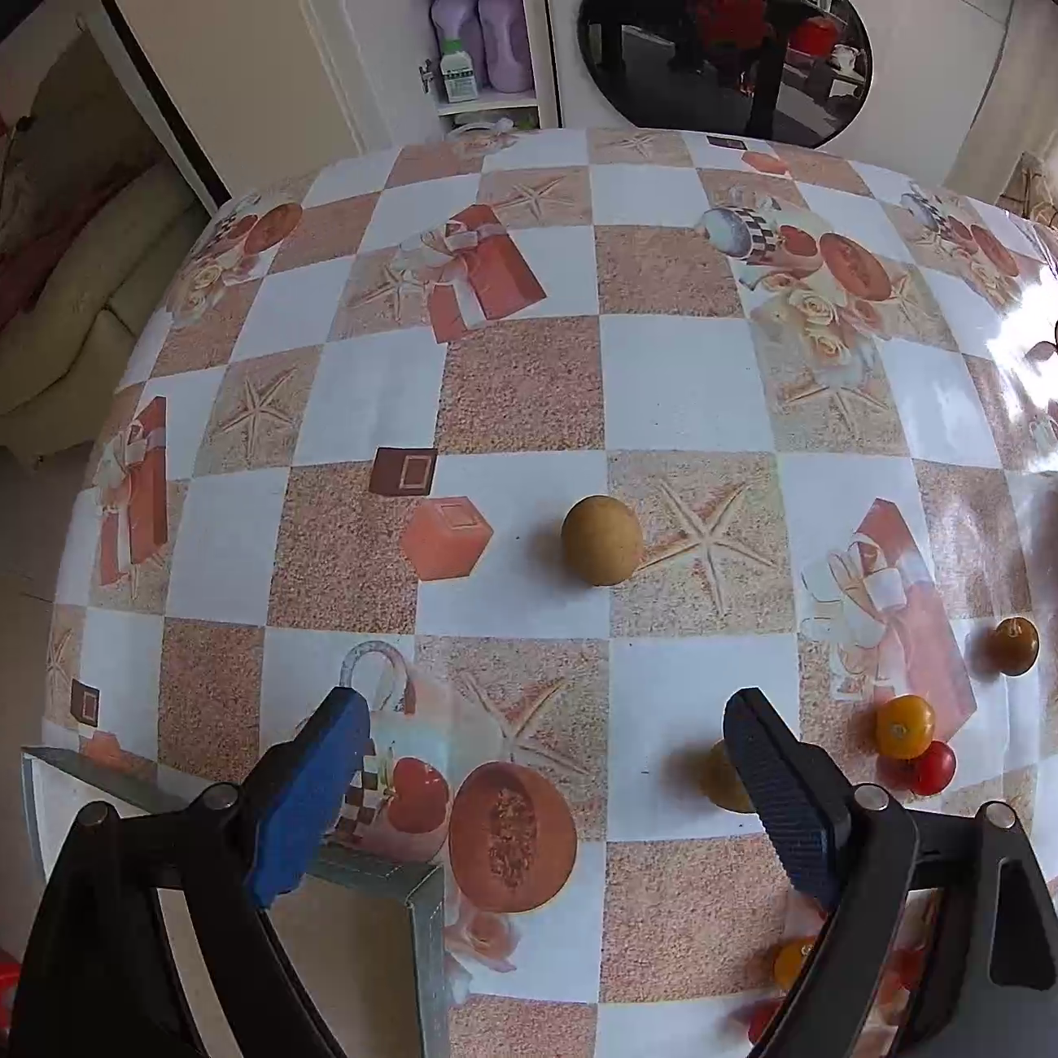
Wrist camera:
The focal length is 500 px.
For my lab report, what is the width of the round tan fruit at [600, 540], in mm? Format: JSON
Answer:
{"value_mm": 25}
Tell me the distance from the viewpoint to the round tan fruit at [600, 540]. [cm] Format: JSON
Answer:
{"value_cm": 14.4}
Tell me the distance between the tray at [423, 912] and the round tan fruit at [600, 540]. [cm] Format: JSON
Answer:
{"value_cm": 12.1}
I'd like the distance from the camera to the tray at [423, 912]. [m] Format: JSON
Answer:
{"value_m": 0.114}
